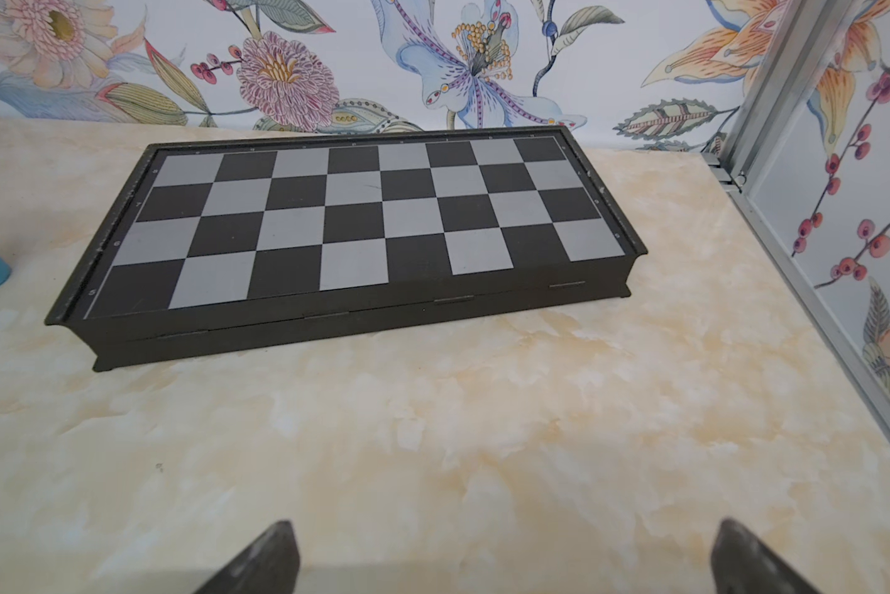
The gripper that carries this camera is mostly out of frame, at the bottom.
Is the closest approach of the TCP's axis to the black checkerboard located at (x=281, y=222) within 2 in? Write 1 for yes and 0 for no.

0

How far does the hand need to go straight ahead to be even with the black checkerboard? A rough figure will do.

around 7 in

